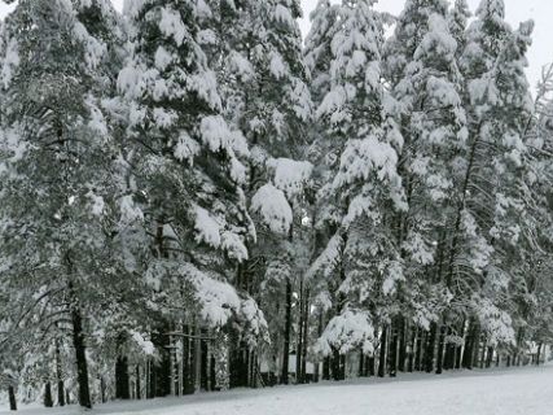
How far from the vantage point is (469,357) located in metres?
28.1

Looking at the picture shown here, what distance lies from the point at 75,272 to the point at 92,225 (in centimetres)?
128

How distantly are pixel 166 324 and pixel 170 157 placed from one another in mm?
4969

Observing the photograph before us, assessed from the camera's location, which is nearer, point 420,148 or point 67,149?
point 67,149

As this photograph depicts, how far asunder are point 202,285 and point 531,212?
17540mm

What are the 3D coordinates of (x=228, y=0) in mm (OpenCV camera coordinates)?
(-1451, -6247, 17312)

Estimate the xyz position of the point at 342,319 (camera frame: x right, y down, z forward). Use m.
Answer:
(2.21, 3.75, 19.24)

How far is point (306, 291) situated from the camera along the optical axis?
79.7 feet

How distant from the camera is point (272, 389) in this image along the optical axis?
1924 centimetres

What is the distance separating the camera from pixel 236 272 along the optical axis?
20.7m

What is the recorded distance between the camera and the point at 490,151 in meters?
23.7

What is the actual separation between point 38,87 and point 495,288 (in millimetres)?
18629

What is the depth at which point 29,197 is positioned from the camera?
13.3m

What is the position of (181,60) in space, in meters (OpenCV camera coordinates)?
(-2.62, -4.06, 15.80)

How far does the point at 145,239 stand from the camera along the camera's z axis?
1550cm

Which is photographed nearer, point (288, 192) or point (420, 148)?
point (288, 192)

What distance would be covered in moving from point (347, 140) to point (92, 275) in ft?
35.1

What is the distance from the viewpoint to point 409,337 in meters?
32.5

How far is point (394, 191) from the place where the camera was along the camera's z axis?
2021 cm

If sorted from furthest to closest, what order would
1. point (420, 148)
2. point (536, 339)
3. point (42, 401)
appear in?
point (42, 401) > point (536, 339) > point (420, 148)

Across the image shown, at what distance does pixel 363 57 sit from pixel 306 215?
7431 mm

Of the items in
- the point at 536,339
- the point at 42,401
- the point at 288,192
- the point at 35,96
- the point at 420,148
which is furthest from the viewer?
the point at 42,401

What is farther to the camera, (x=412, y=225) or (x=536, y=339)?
(x=536, y=339)
